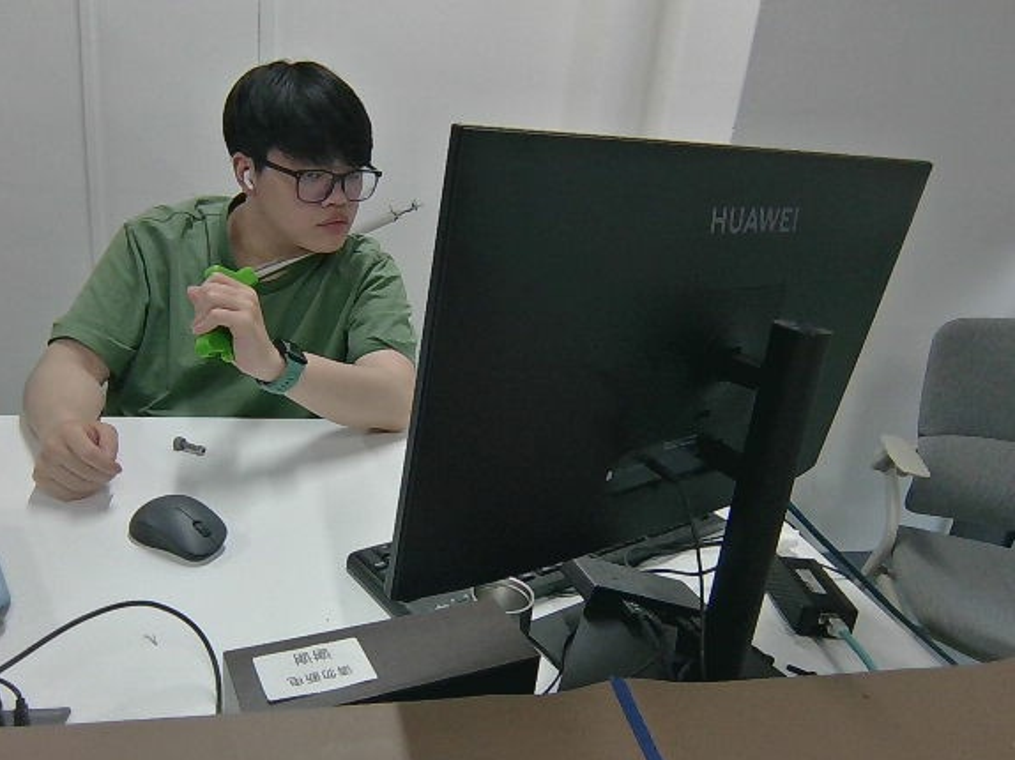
Operator: How far does the mouse at pixel (x=175, y=525) extend at its longest (centimeters)?
Robot: 9.7 centimeters
Operator: Any idea how far the small white label at pixel (x=326, y=667) is from the cup at pixel (x=513, y=596) (centimeters)?
Robot: 19.7 centimeters
Operator: the mouse at pixel (x=175, y=525) broader than 4 centimeters
True or false?
Robot: true
Operator: What's the camera depth reading for the small white label at pixel (x=326, y=667) (centimeters)?
Robot: 59.6 centimeters
Operator: How much does the small white label at pixel (x=326, y=667) measure along its longest side (centimeters)?
Robot: 7.7 centimeters
Operator: How far from the camera would you say the mouse at pixel (x=175, y=525) is (centimeters)?
Robot: 82.5 centimeters
